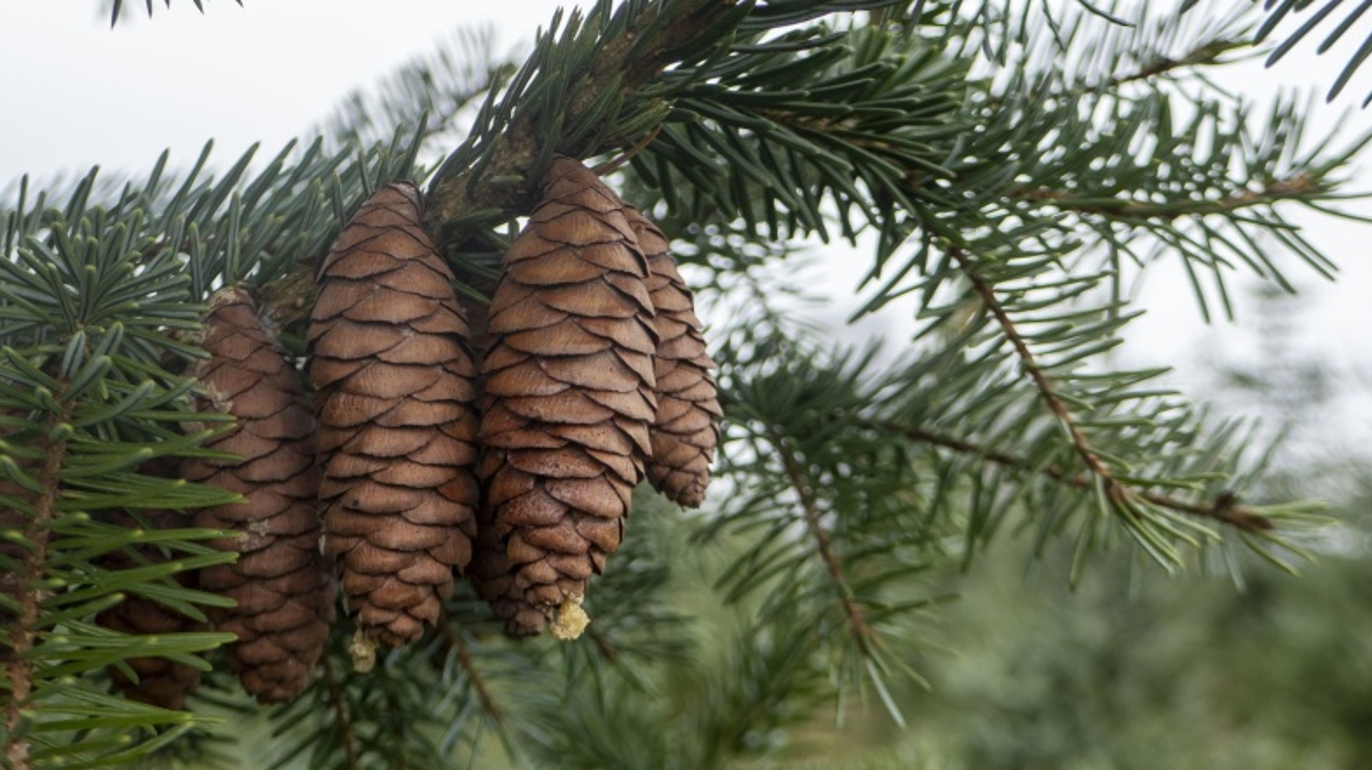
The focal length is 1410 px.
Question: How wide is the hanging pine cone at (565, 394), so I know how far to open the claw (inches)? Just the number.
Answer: 1.3

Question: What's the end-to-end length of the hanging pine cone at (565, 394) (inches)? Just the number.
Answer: 3.6

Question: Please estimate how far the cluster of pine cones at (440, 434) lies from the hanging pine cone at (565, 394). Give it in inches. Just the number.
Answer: 1.1

